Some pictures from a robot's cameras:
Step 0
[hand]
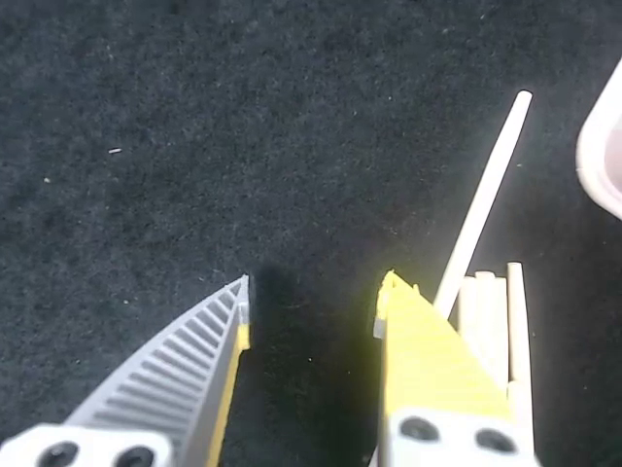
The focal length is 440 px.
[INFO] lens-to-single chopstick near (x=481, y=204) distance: 13.5 cm
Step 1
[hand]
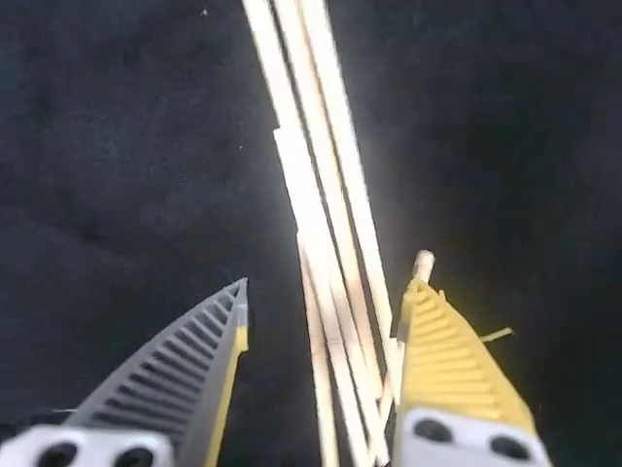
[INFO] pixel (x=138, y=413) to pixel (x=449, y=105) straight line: 12.0 cm
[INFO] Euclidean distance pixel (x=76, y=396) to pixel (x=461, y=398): 15.2 cm
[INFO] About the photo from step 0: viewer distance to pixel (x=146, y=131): 12.8 cm
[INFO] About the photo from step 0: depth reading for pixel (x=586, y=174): 14.1 cm
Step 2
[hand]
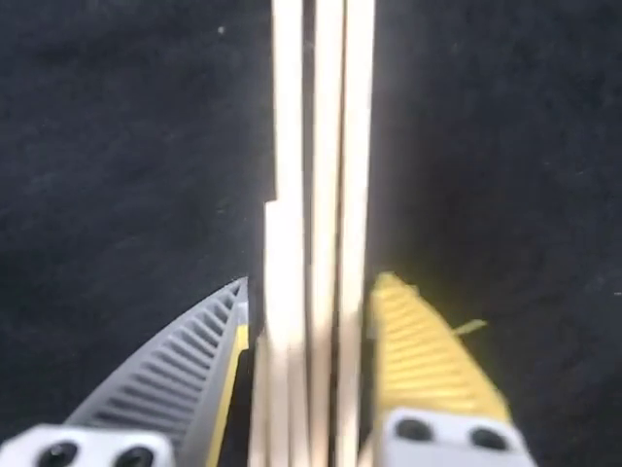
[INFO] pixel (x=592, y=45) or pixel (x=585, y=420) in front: pixel (x=592, y=45)
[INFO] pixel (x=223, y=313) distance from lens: 10.9 cm
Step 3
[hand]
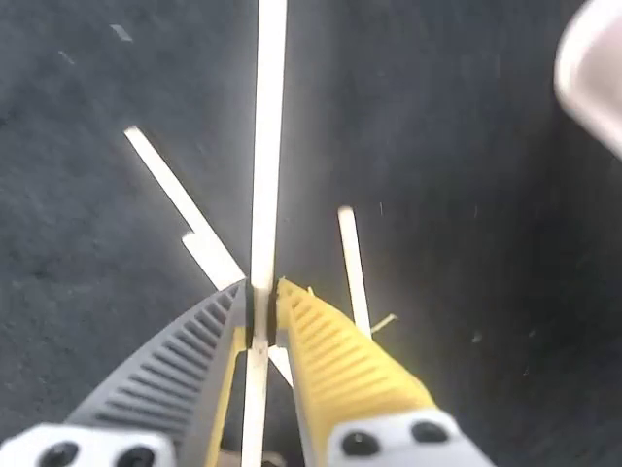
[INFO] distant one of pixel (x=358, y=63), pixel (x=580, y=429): pixel (x=580, y=429)
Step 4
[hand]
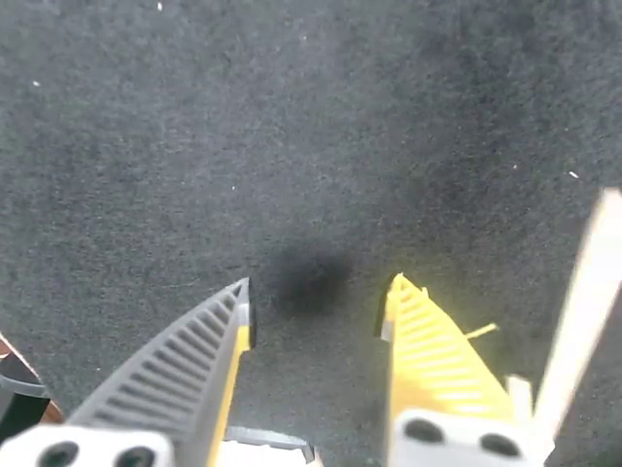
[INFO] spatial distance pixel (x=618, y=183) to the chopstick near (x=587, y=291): 4.3 cm
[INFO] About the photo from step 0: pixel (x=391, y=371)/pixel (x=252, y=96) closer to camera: pixel (x=391, y=371)
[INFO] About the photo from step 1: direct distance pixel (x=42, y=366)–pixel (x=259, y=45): 14.1 cm
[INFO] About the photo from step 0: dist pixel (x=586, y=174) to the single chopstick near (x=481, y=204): 3.7 cm
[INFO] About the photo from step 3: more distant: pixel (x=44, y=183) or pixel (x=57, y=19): pixel (x=44, y=183)
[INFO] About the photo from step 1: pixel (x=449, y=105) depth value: 14.0 cm
